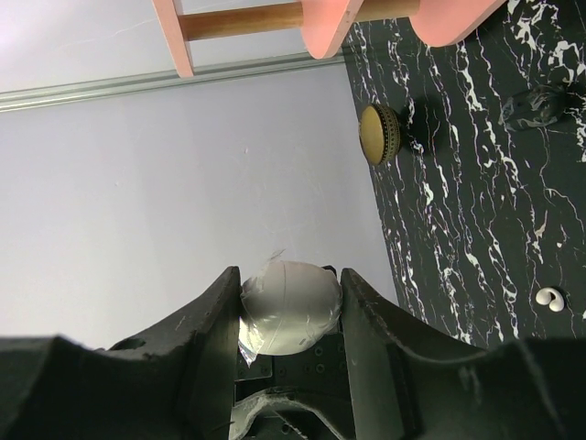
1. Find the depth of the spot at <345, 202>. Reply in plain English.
Approximately 888 millimeters.
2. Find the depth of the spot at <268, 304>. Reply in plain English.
Approximately 126 millimeters.
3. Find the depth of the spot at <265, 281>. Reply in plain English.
Approximately 130 millimeters.
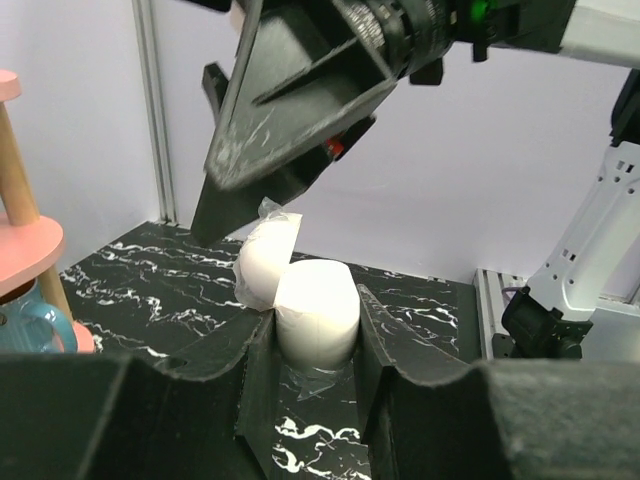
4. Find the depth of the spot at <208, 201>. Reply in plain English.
Approximately 217 millimeters.
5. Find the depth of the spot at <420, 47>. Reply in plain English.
Approximately 233 millimeters.
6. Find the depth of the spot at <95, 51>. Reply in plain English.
Approximately 682 millimeters.
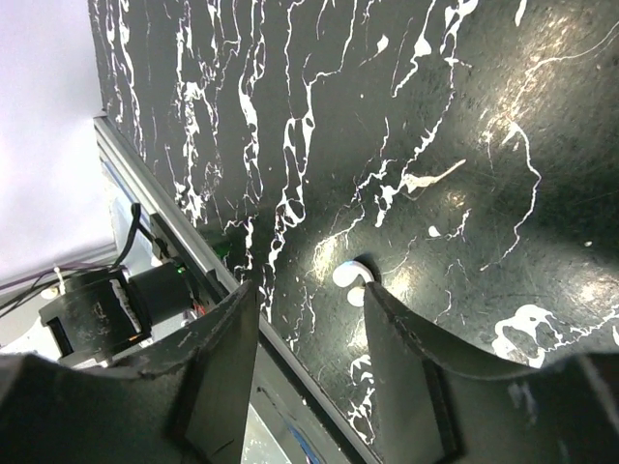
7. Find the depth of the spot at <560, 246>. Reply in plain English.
Approximately 144 millimeters.
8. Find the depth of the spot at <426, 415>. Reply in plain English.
Approximately 64 millimeters.
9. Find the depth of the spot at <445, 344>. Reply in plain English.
Approximately 81 millimeters.
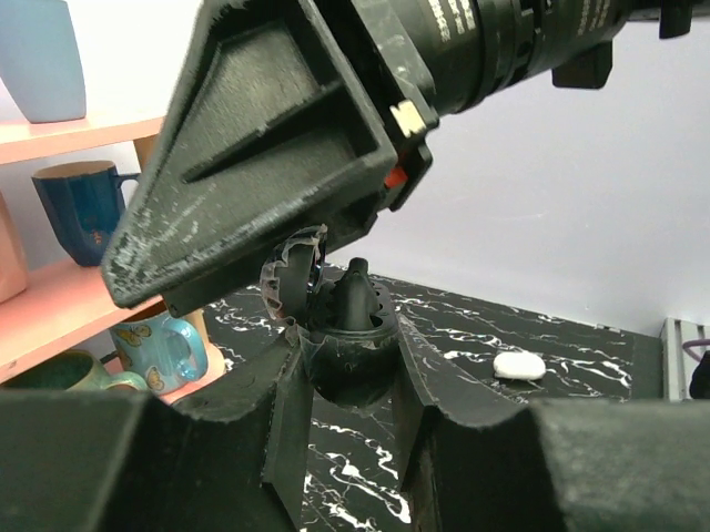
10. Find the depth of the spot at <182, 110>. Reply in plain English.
Approximately 114 millimeters.
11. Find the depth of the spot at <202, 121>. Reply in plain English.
Approximately 116 millimeters.
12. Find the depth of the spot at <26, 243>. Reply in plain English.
Approximately 551 millimeters.
